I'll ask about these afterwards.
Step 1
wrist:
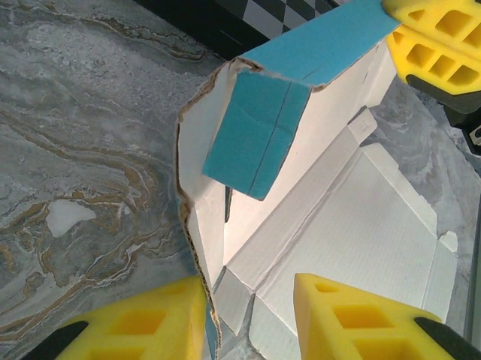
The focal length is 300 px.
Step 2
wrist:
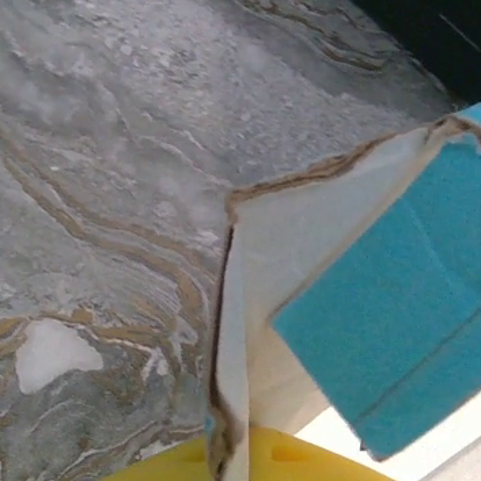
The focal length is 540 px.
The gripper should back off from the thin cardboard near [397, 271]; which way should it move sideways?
left

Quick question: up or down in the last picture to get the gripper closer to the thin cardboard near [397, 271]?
up

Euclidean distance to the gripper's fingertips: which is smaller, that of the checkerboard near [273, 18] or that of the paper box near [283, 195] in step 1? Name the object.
the paper box

